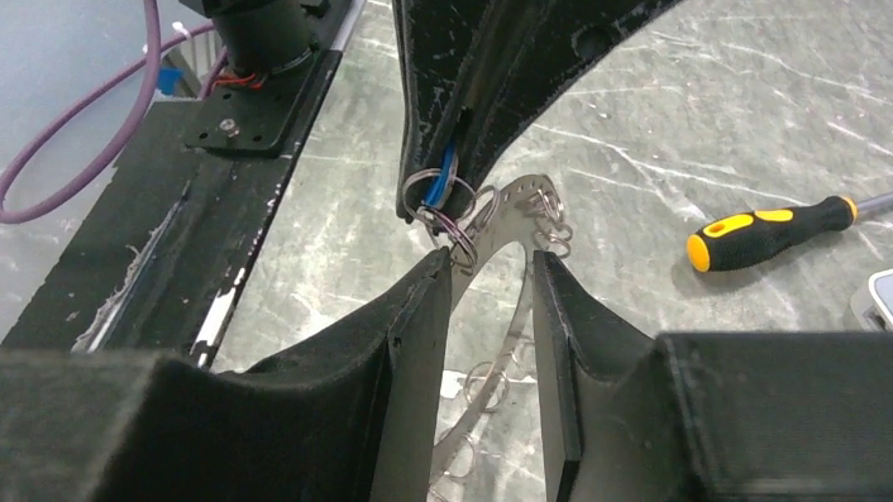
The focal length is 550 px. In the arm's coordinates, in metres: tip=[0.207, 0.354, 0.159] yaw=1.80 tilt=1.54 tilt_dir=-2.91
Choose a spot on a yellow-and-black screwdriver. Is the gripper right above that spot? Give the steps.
Yellow-and-black screwdriver: at (743, 239)
Spot straight below the gripper: (492, 264)
Offset right in the image ≈ 0.125 m
Offset up in the image ≈ 0.087 m
Image right, in the arm's axes = (cos(yaw), sin(yaw)) = (cos(1.80), sin(1.80)) = (-0.227, 0.974)
Image up, in the arm's axes = (-sin(yaw), cos(yaw)) = (-0.974, -0.227)
Move = offset right * image right + offset up * image up = 0.125 * (-0.227, 0.974) + 0.087 * (-0.974, -0.227) = (-0.113, 0.102) m
New position = tip + move = (0.207, 0.354) + (-0.113, 0.102) = (0.094, 0.456) m
Distance to move = sqrt((-0.113)^2 + 0.102^2) = 0.152 m
Lined up (within 0.02 m)? 0.152 >= 0.02, so no
